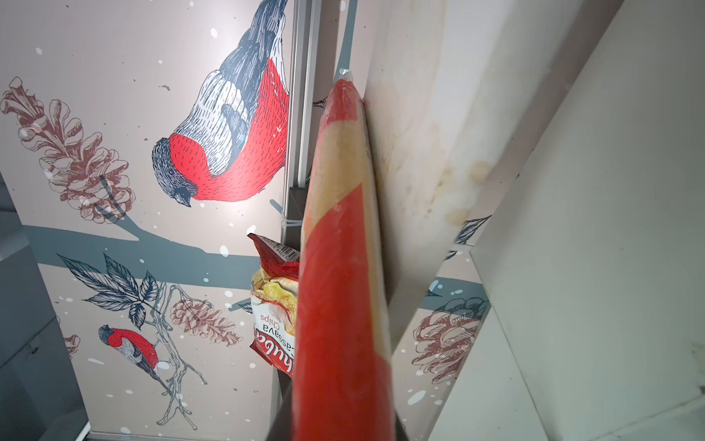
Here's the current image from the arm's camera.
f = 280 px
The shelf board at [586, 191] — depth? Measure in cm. 22.4
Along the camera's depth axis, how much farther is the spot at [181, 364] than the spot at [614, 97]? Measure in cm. 46.8
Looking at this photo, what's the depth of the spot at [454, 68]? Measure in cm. 6.4
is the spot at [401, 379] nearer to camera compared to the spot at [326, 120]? Nope.
